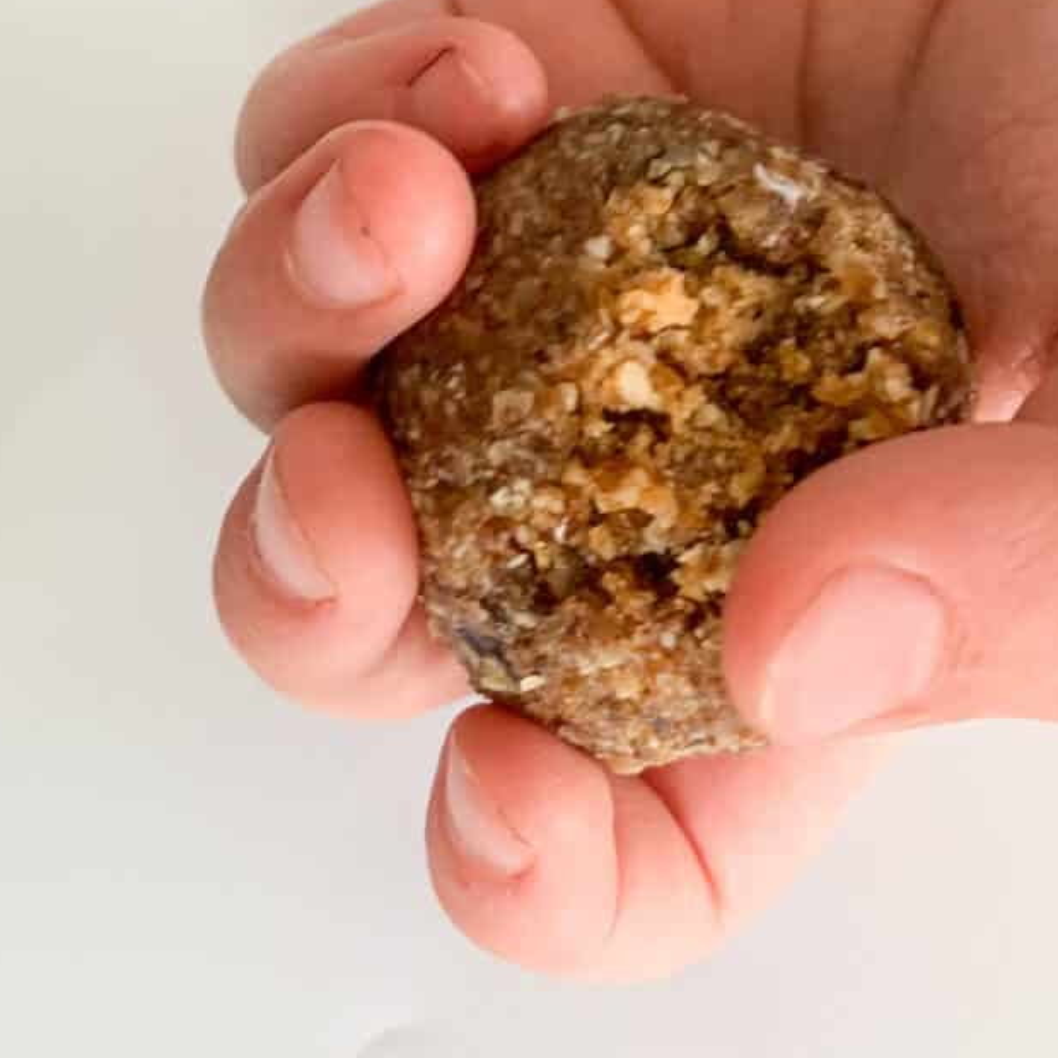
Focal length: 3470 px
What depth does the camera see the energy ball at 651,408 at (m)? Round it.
0.18

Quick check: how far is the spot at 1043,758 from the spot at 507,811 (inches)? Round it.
2

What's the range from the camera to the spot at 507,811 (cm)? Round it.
19

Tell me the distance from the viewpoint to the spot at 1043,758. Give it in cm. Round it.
22

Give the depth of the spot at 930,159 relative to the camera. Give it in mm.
209

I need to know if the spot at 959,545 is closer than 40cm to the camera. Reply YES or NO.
YES

